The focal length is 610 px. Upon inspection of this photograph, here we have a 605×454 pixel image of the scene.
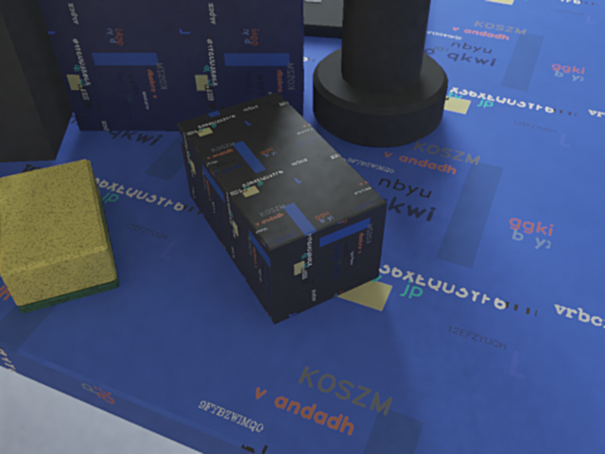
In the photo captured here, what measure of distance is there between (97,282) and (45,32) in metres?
0.204

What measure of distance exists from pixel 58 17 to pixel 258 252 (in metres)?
0.226

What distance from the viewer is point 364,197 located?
322 mm

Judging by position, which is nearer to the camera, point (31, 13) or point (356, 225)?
point (356, 225)

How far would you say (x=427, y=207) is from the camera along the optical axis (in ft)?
1.330

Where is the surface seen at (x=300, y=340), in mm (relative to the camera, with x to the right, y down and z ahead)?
(-1, 61, 331)

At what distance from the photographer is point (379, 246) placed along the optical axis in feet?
1.120

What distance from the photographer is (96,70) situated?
434 mm

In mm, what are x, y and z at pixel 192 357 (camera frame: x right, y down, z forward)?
(-58, 69, 324)

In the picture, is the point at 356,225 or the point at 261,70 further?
the point at 261,70

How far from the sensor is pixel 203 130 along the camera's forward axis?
366mm

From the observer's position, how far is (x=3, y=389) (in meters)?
1.001

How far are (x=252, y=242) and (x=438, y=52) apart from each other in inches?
12.73

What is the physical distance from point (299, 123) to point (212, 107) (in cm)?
10.8

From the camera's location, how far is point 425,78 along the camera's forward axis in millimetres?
454

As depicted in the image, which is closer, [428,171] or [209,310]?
[209,310]

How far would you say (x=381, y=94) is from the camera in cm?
44.0
